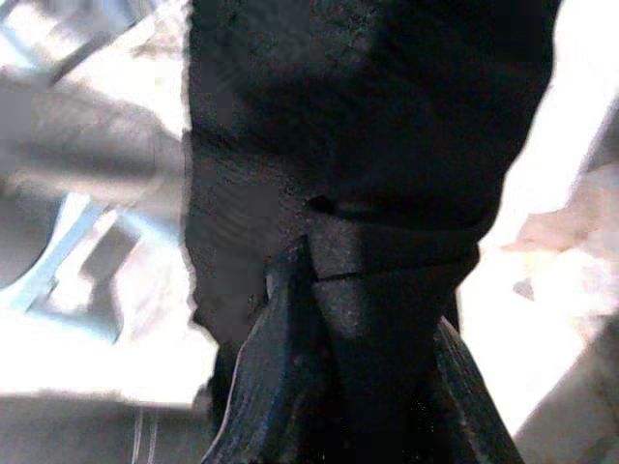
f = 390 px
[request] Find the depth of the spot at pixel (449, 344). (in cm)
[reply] 6.4 cm from the camera.
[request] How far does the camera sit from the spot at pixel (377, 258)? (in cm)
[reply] Close to 5.9 cm.
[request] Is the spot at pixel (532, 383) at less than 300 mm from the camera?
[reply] No.
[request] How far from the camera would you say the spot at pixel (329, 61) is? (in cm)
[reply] The camera is 6.6 cm from the spot at pixel (329, 61).
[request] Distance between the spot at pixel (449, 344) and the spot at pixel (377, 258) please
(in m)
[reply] Around 0.020 m.
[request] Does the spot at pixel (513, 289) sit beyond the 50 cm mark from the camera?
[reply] Yes.
